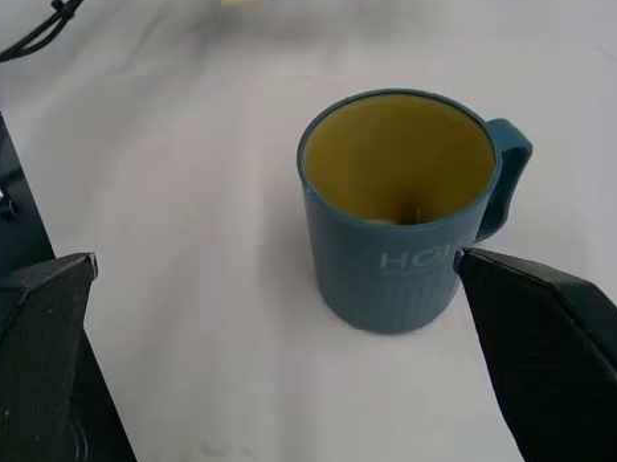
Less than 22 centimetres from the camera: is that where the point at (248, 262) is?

no

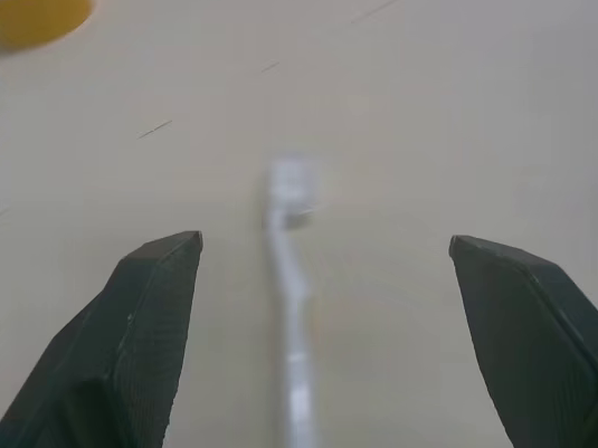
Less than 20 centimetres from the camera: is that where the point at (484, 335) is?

yes

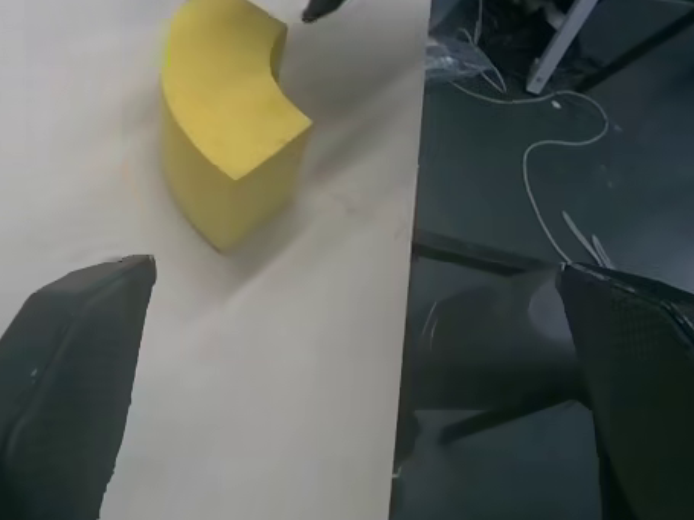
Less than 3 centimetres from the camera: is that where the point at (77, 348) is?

no

